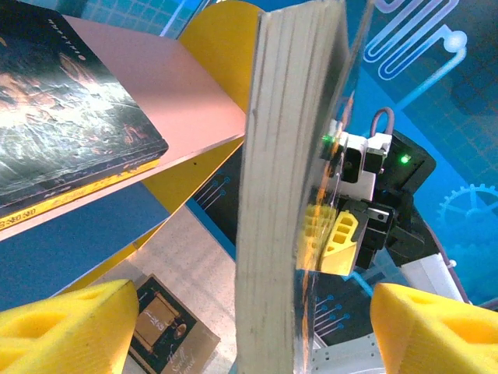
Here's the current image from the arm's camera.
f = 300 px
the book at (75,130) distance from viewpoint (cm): 18.8
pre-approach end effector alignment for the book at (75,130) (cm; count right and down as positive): (-11.2, -1.8)
